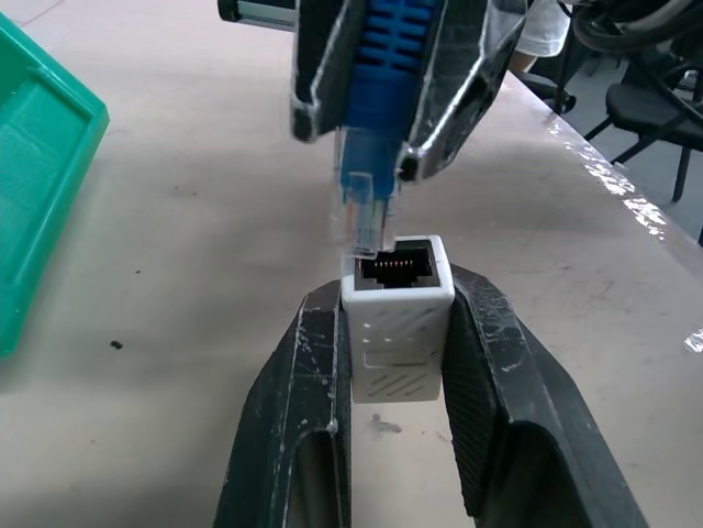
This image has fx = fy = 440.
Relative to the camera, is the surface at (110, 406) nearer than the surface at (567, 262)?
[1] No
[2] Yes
[2]
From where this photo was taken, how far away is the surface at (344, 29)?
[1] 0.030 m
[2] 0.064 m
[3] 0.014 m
[2]
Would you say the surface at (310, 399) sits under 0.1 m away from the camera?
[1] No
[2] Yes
[2]
